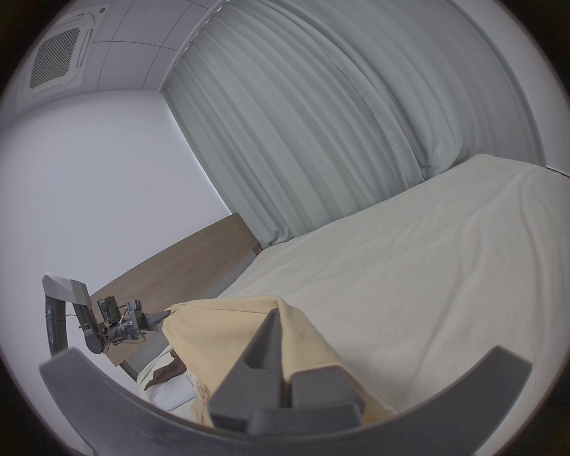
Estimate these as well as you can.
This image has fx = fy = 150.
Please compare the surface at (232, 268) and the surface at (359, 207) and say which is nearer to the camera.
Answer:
surface at (359, 207)
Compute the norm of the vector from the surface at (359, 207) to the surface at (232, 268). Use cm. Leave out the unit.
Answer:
111.1
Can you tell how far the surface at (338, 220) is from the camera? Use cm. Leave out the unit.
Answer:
110.7
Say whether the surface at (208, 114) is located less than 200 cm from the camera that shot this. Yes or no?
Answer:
yes
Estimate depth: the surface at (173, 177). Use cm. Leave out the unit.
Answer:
119.1
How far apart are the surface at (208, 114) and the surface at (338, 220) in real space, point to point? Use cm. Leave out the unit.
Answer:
152.9
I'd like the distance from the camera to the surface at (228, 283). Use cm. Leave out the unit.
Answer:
116.9
